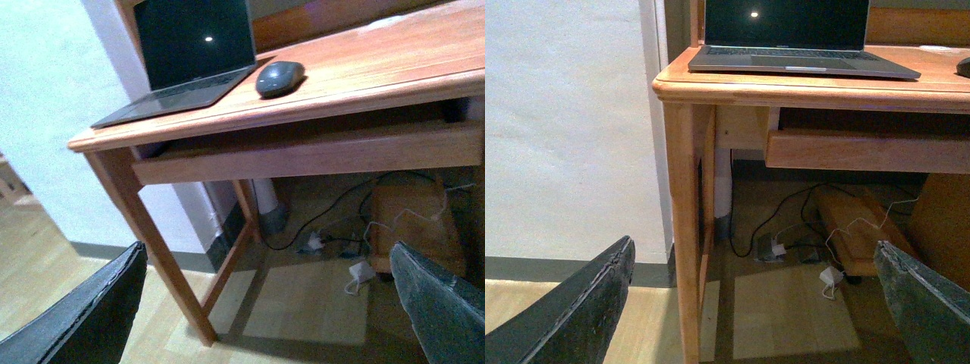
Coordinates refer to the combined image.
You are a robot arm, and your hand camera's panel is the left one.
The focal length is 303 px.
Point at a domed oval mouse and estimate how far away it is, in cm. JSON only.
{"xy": [280, 78], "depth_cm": 38.7}
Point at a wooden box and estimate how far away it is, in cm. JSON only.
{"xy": [413, 220], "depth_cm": 99.3}
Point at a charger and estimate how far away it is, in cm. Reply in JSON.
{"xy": [358, 271], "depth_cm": 100.6}
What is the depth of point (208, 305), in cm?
103.3
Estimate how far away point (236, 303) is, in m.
1.086
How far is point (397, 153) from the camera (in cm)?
35.0
